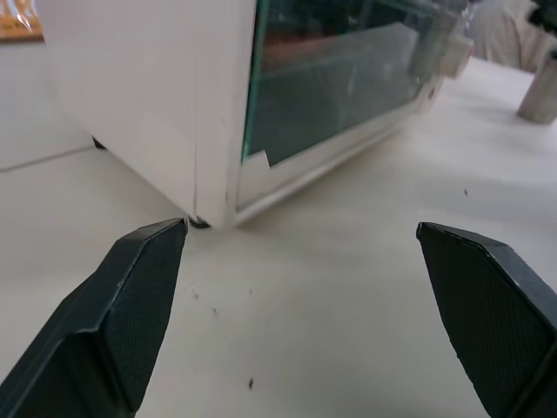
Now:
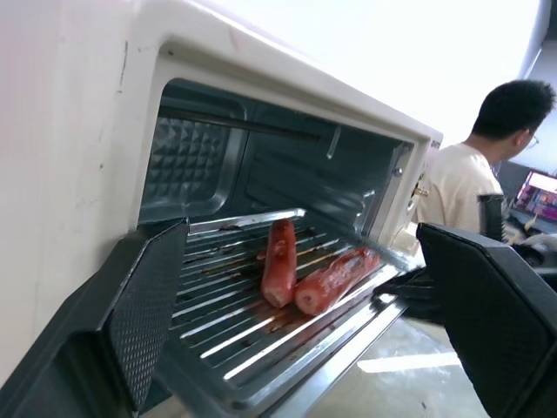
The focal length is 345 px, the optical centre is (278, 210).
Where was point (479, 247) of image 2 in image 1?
on the gripper
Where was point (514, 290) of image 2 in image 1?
on the gripper
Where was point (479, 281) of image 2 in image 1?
on the gripper
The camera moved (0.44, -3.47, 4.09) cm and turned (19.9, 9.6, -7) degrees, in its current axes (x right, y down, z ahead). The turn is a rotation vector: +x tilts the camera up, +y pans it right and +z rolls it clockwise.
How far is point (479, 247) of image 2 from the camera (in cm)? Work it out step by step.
Match in image 1: it moves with the camera, so can't triangulate
Depth: about 7.7 cm
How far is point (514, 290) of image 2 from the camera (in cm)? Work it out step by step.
Match in image 1: it moves with the camera, so can't triangulate
Depth: about 6.5 cm
